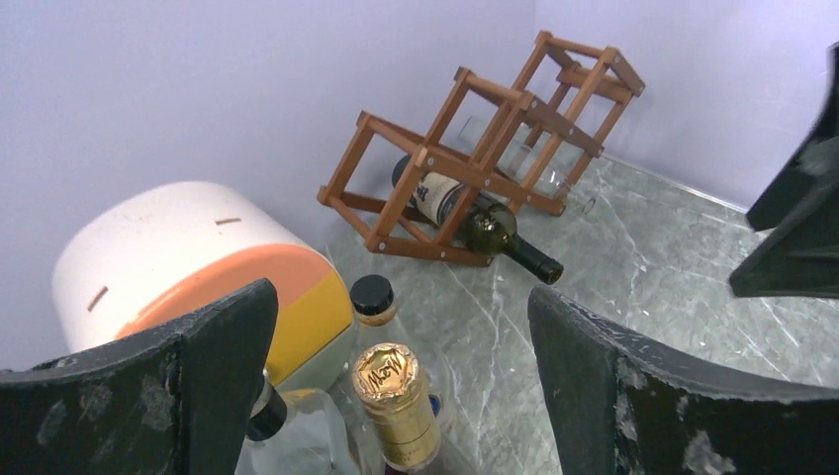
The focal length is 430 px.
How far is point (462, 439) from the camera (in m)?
0.452
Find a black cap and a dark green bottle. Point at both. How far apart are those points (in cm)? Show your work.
Black cap: at (371, 292), depth ≈ 28.4 cm
Dark green bottle: at (488, 230), depth ≈ 54.1 cm
Offset across the image ≈ 12.8 cm
Depth offset = 54.1 - 28.4 = 25.7 cm
Distance = √(offset across the image² + depth offset²) = √(12.8² + 25.7²) = 28.7 cm
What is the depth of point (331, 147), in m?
0.623
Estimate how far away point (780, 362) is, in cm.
46.6
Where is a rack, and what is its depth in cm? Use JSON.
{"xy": [519, 106], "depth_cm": 49.1}
